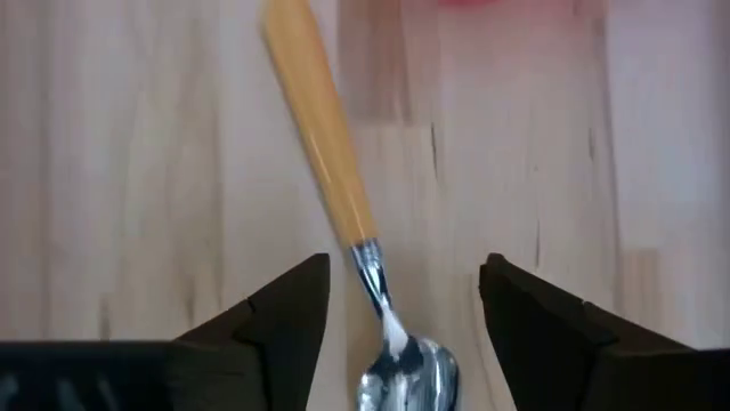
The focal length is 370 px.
**In this picture, how far from the camera is point x=418, y=361 (metres)?**
Estimated at 0.136 meters.

**Could you estimate how far point x=105, y=112 is from the camera (metres)?**
Looks like 0.128 meters.

**Point x=635, y=207 closer than 0.4 meters to the lens?**
yes

**If I'm looking through this camera, how far away is point x=309, y=223 (metres)?**
0.142 meters.

**Estimate the distance between the camera and point x=440, y=73. Give it in metres.**
Roughly 0.159 meters.

**What's the depth to point x=567, y=66 (metres)?**
It's about 0.176 meters away.

**Kindly provide the distance between point x=607, y=63 and point x=567, y=66. Give it in metres.**
Estimated: 0.025 meters.

**How far off is point x=105, y=112 from point x=635, y=207 (metres)?**
I get 0.231 meters.

